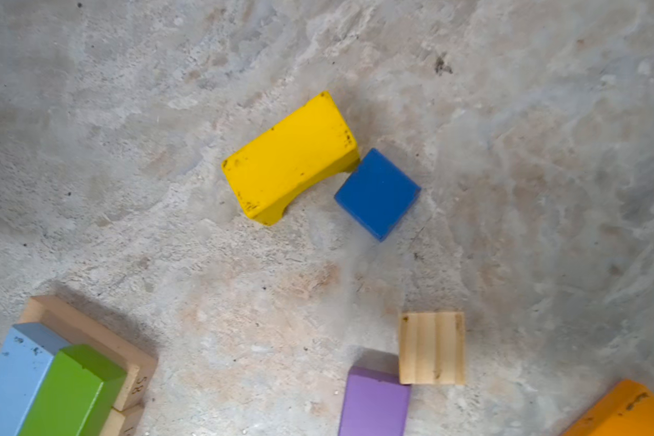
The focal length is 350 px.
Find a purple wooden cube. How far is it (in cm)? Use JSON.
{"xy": [376, 399], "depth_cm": 16.2}
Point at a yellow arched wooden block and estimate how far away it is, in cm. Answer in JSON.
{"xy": [305, 149], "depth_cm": 15.8}
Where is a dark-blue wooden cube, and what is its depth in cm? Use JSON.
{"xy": [376, 195], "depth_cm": 16.5}
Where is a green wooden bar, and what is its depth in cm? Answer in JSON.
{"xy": [81, 386], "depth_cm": 16.7}
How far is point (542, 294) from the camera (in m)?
0.168
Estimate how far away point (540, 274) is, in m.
0.168
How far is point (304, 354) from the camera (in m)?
0.183
